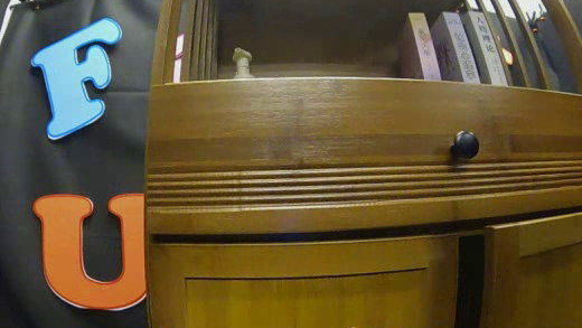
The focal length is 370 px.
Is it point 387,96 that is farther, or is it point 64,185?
point 64,185

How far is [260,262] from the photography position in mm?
256

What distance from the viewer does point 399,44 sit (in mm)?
689

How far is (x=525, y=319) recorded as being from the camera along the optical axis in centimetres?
25.0

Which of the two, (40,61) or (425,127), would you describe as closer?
(425,127)

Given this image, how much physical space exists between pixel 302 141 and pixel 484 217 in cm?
17.4

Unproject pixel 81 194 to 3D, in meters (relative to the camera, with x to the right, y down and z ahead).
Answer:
(-0.433, 0.068, 0.647)

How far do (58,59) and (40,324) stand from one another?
685mm

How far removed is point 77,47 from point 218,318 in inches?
30.83

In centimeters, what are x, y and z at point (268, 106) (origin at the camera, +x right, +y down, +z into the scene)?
(-1.8, -5.2, 28.4)

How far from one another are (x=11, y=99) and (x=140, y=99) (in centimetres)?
32.1

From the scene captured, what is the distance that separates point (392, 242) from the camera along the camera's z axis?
0.270m

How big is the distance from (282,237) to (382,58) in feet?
1.833

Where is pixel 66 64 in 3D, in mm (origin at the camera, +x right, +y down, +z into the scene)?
(-515, -271, 685)

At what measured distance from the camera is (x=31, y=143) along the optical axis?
628 mm

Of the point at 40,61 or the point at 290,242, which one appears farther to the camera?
the point at 40,61

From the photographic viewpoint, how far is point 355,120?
0.288 metres

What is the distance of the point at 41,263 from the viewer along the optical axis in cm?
58.3

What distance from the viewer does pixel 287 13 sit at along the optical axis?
0.684m

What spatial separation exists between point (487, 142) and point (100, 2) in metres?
0.939

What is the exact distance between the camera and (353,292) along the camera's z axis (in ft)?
0.863
